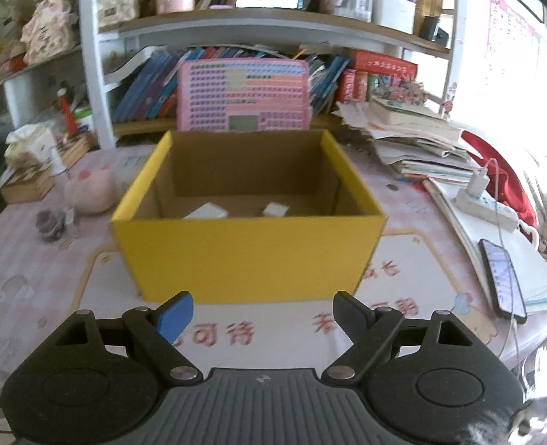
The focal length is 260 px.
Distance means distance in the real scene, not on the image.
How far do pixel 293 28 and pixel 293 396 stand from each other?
2.862ft

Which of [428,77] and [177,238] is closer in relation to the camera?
[177,238]

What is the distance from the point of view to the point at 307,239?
228mm

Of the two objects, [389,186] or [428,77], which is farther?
[428,77]

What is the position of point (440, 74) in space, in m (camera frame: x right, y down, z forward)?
(0.627, -0.553, 0.736)

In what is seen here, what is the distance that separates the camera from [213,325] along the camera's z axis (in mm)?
256

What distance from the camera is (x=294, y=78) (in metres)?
0.59

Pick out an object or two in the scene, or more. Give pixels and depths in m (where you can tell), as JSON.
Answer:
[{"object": "box", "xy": [249, 251], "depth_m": 0.231}, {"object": "phone", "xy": [503, 280]}]

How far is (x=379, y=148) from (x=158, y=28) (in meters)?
0.64

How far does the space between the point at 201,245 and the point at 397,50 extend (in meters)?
0.98

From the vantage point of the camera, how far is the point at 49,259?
295 millimetres

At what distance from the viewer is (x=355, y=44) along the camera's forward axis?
710 mm

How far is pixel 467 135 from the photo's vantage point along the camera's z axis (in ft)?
2.52

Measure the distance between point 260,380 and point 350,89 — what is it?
76.8cm

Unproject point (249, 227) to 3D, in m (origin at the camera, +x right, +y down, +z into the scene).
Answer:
(-0.019, 0.004, 0.215)

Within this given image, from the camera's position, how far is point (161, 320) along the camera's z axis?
0.09 meters

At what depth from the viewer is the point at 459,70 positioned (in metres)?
0.52

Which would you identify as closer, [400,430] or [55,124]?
[400,430]
